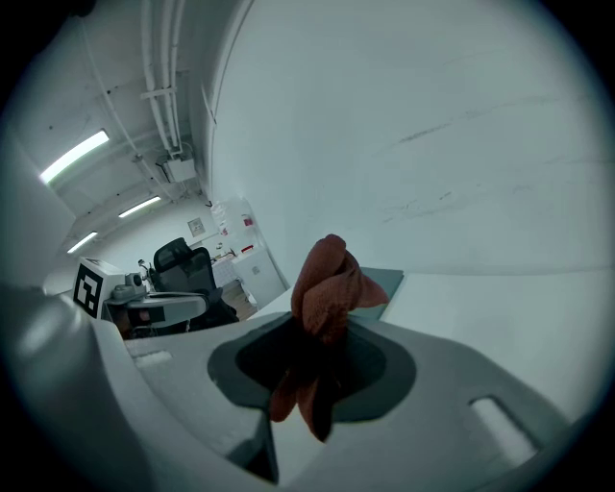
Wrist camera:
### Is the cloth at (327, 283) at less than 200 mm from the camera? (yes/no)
Yes

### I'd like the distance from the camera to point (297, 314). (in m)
About 0.097 m from the camera.

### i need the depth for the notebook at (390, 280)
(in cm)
33.3 cm from the camera.

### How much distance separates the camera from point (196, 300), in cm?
14.9 cm or so.

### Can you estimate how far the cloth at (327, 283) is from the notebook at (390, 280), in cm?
Best guess: 31.4 cm.

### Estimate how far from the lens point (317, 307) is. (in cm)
Roughly 8.4 cm.

